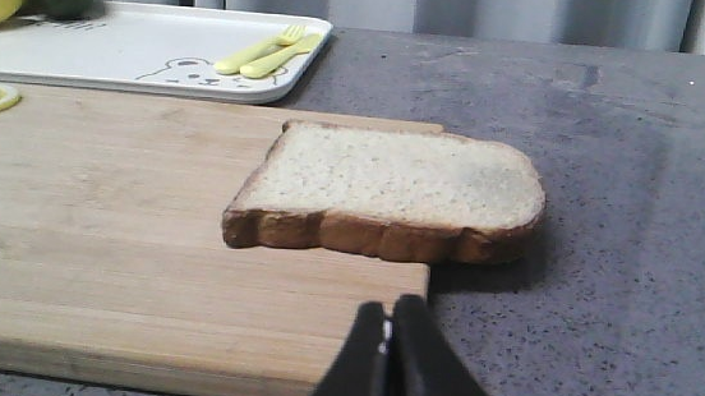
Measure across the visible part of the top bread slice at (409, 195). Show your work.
Real size ≈ 13.5 cm
Endpoints: (246, 182), (544, 207)
Size in the image = √((544 − 246)² + (207 − 182)²) = 299 px
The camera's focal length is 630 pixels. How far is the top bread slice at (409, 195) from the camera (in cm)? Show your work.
Depth = focal length × real size ÷ size in the image = 630 × 13.5 ÷ 299 = 28.4 cm
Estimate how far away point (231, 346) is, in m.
0.213
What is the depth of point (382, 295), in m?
0.243
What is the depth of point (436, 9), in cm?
74.1
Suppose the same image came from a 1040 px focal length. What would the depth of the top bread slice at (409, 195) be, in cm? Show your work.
Depth = focal length × real size ÷ size in the image = 1040 × 13.5 ÷ 299 = 47.0 cm
